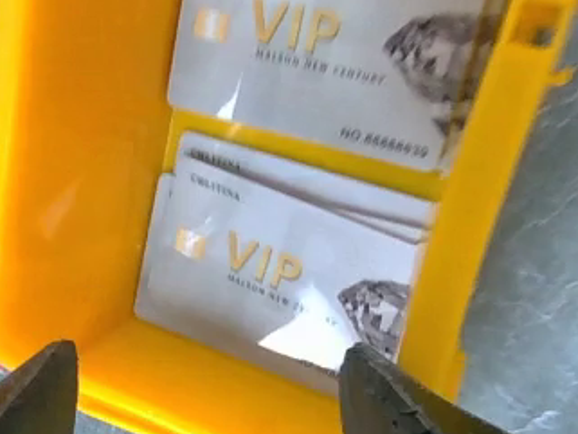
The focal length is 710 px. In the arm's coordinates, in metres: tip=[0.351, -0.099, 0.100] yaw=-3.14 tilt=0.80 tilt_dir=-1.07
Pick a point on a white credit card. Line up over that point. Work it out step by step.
White credit card: at (337, 44)
Where the gripper would land: (321, 285)
Offset right in the image ≈ 0.006 m
Offset up in the image ≈ 0.071 m
Image right, in the arm's axes = (cos(yaw), sin(yaw)) = (cos(-3.14), sin(-3.14)) = (-1.000, -0.002)
Image up, in the arm's axes = (-sin(yaw), cos(yaw)) = (0.002, -1.000)
Move = offset right * image right + offset up * image up = 0.006 * (-1.000, -0.002) + 0.071 * (0.002, -1.000) = (-0.006, -0.071) m
Target = tip + move = (0.351, -0.099) + (-0.006, -0.071) = (0.345, -0.170) m
Distance to move = sqrt((-0.006)^2 + (-0.071)^2) = 0.071 m
Lined up before moving (within 0.02 m)? 0.071 >= 0.02, so no
